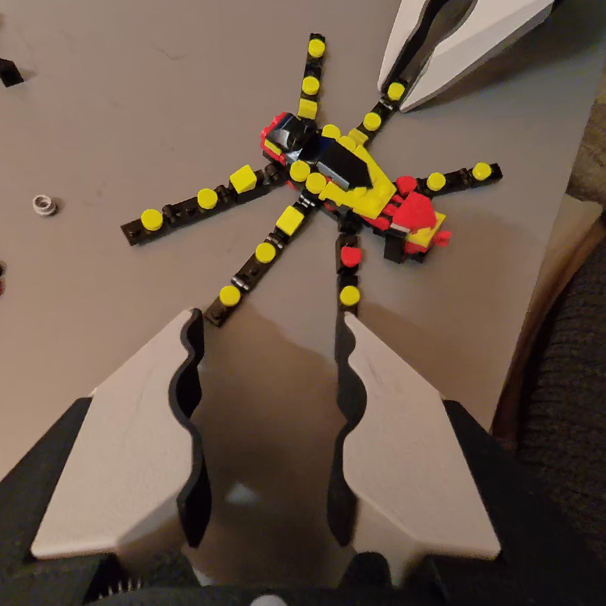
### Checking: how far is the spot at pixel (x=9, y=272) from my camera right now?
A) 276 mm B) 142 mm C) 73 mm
B) 142 mm

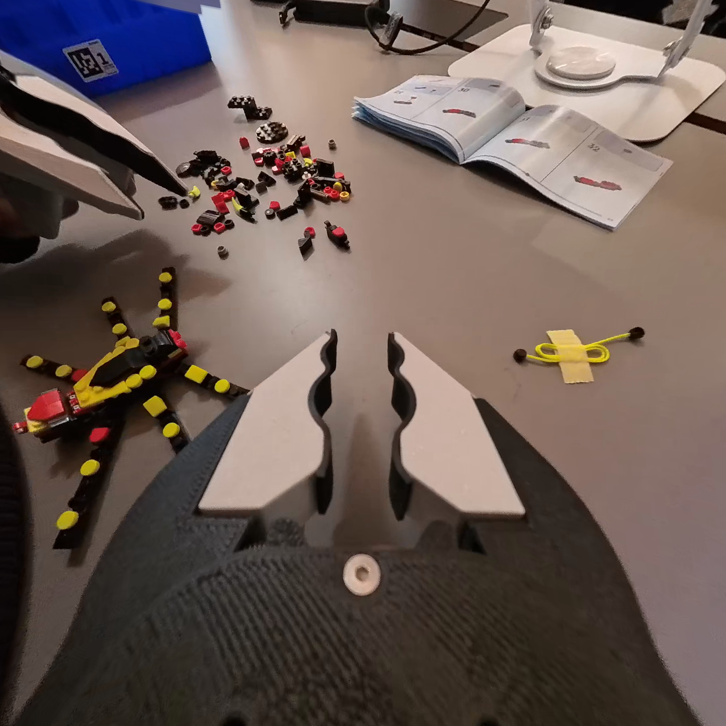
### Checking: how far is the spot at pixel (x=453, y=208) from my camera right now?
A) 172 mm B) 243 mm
B) 243 mm

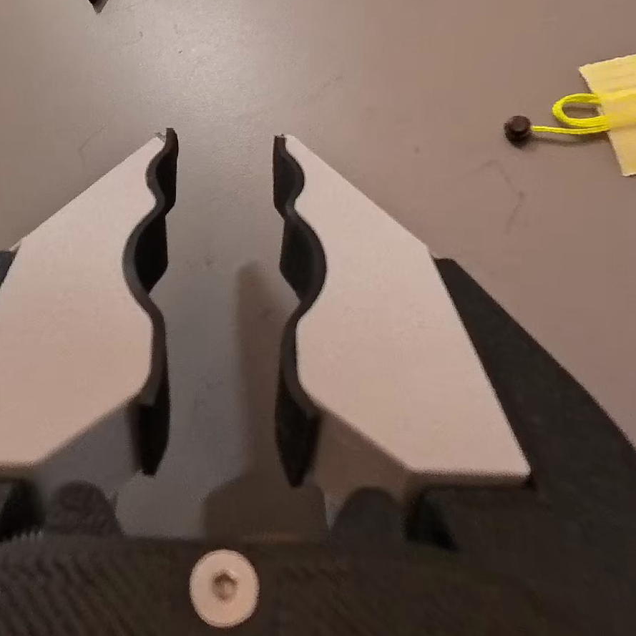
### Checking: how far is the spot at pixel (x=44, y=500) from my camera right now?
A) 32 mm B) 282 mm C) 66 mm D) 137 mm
C) 66 mm

